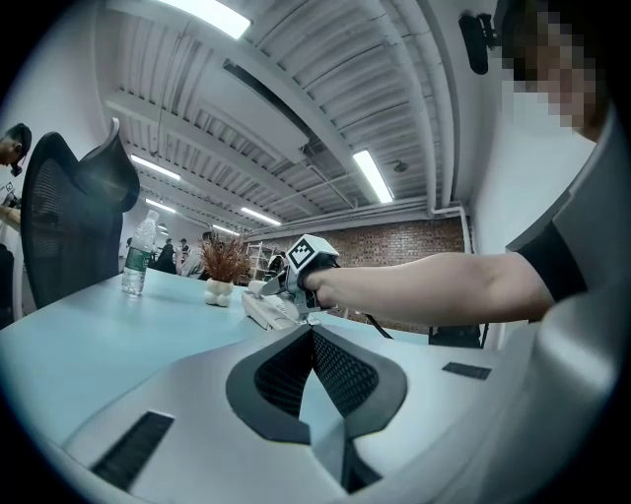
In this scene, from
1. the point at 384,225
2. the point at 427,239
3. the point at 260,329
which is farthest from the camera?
the point at 384,225

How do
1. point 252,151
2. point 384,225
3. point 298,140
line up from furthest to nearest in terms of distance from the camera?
1. point 384,225
2. point 252,151
3. point 298,140

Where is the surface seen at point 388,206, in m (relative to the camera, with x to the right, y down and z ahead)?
(1.599, -1.001, 3.007)

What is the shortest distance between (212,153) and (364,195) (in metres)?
3.215

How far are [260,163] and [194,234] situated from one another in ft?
12.172

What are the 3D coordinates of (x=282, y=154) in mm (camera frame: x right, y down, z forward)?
(-521, -1515, 2033)

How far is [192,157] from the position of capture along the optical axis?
88.54 inches

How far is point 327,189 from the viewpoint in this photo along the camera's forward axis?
10.752 ft

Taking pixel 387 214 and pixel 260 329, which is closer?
pixel 260 329

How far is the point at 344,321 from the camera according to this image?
58.4 cm

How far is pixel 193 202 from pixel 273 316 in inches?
209.24

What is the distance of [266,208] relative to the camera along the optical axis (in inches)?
174.49

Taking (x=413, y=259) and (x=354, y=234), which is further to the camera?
(x=354, y=234)

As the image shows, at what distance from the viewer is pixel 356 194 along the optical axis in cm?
332.2

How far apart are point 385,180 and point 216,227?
5.475 meters

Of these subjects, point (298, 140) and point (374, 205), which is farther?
point (374, 205)

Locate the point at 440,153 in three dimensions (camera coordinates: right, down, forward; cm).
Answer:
(189.7, -151.4, 162.9)

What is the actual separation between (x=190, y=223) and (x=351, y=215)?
5217 mm

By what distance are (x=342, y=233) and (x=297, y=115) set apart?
3.129 metres

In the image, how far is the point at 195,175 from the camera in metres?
2.818

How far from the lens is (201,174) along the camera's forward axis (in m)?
2.883

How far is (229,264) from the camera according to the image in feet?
1.401

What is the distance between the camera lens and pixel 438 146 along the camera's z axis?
1.533 metres
